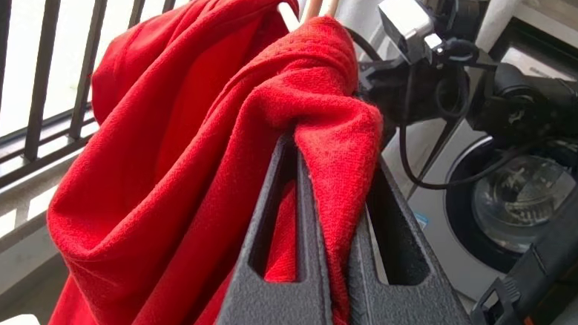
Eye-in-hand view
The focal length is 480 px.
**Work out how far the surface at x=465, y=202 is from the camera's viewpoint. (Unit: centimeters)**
Approximately 152.3 centimeters.

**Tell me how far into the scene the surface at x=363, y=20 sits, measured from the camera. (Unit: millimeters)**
About 833 millimeters.

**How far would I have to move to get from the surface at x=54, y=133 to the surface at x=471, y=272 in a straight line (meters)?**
That's roughly 1.343 meters.

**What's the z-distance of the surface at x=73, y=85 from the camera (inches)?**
I'd say 41.2 inches.

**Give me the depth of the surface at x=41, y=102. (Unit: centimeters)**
It's about 91.2 centimeters away.

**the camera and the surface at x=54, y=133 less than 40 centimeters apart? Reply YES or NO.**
NO

